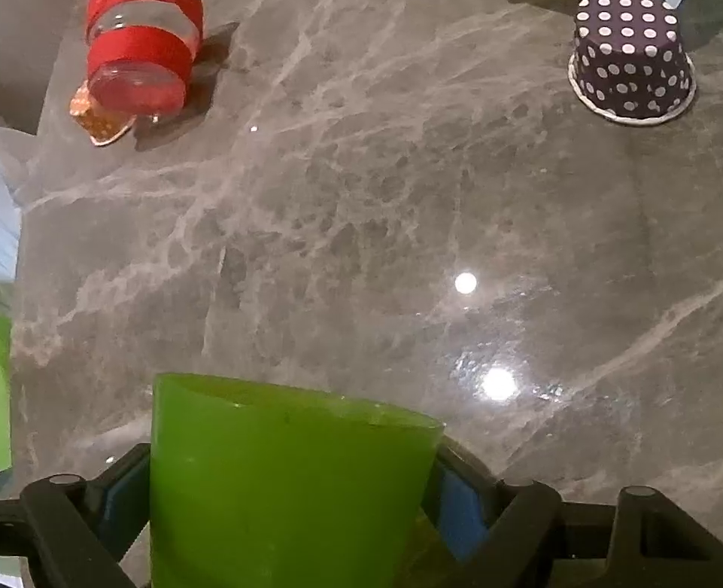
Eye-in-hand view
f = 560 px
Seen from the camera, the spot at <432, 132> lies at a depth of 0.210 meters.
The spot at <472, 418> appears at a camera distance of 0.163 meters.
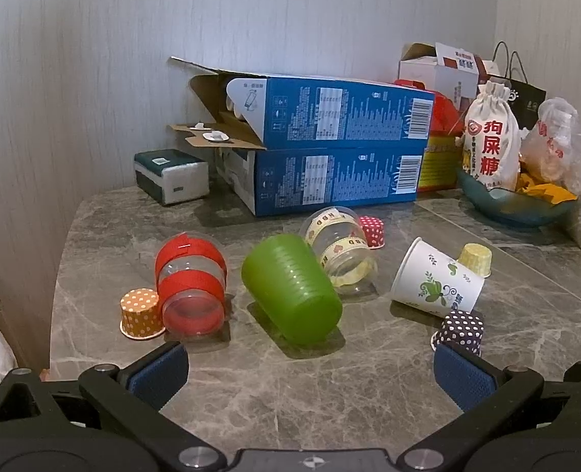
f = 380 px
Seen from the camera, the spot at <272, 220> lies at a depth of 0.559 meters.
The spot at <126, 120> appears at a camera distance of 0.646 meters.
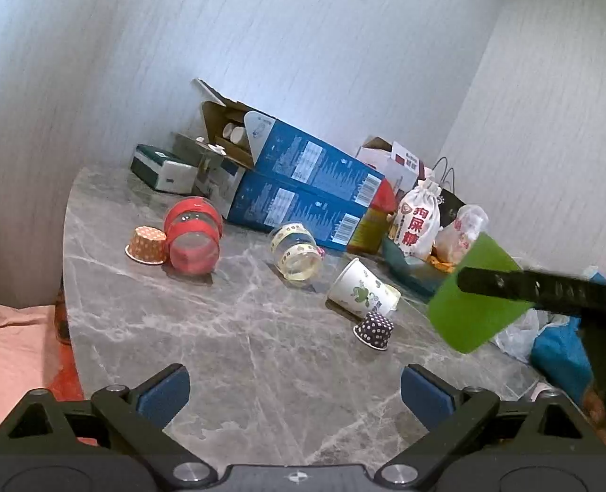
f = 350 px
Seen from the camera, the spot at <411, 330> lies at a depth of 0.525 meters.
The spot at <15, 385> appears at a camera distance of 0.414 meters.
